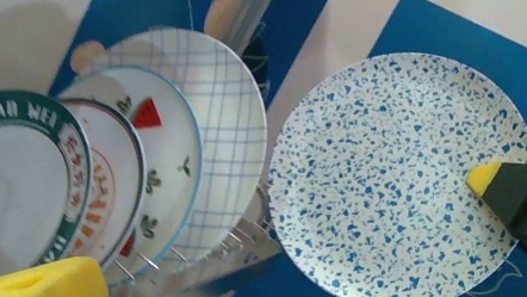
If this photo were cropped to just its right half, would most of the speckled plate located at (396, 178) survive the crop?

yes

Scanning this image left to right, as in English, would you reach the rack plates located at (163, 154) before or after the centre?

before

